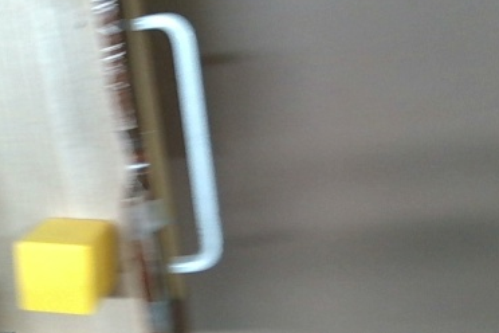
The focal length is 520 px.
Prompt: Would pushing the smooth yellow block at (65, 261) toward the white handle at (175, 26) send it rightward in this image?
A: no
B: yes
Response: B: yes

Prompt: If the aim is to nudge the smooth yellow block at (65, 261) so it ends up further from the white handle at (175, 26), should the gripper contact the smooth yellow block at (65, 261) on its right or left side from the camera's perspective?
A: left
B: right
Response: B: right

